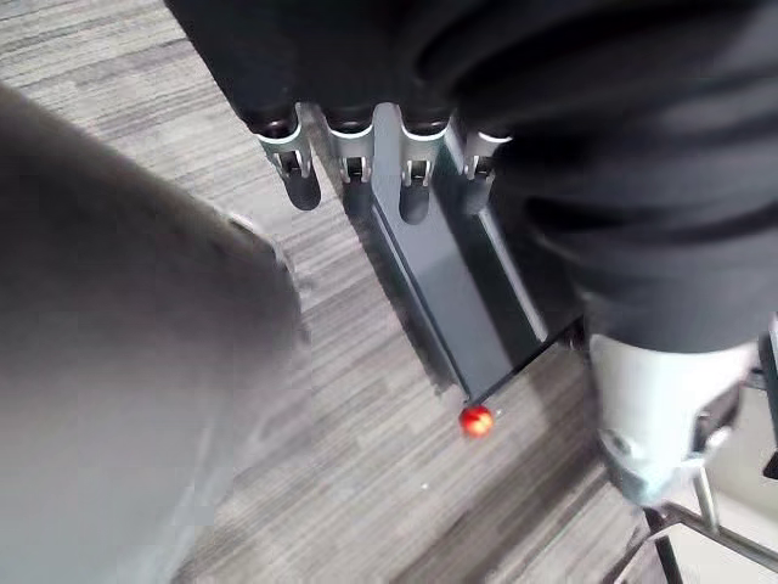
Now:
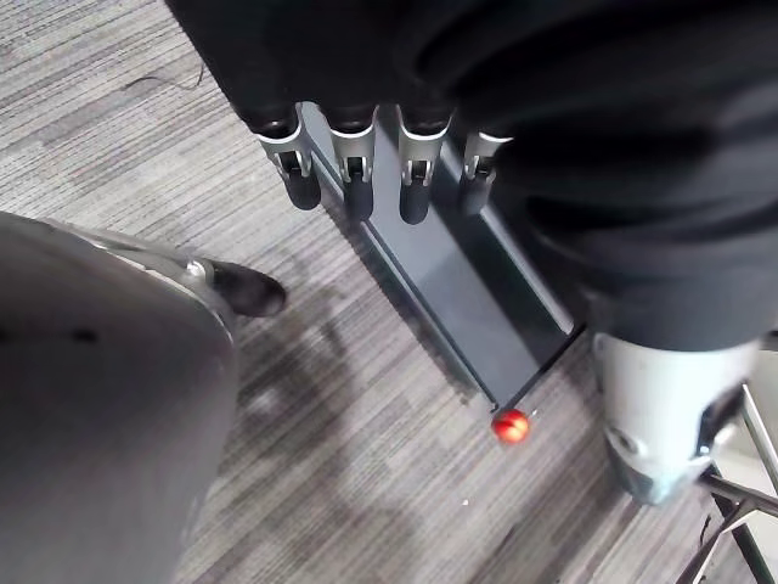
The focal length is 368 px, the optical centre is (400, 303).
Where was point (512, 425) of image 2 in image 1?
[478, 419]
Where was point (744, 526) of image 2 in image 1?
[666, 537]
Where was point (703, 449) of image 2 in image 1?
on the gripper
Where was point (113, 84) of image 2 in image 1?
[153, 39]
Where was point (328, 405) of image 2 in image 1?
[313, 379]
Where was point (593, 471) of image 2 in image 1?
[544, 471]
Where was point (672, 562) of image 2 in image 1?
[600, 564]
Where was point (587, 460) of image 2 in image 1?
[540, 460]
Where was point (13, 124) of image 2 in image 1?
[49, 60]
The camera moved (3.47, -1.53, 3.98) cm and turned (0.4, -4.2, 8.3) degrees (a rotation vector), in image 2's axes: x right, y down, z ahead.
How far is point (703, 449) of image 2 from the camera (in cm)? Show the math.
In image 1: it moves with the camera, so can't triangulate
Estimated depth ~ 9.2 cm
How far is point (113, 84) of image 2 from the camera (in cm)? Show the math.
In image 1: (153, 39)
Lens distortion: small
Corrected for the turn = (153, 39) rotated by (-0.4, 4.2, -8.3) degrees = (158, 90)
Disparity in x = 158 - 113 = 45 px
Pixels from centre = 158 - 400 = -242 px
Depth = (focal length * move right - pixels from centre * move ahead) / disparity = (368 * 3.47 - (-242) * 3.98) / 45 = (1276.96 - (-963.16)) / 45 = 2240.12 / 45 = 49.8 cm
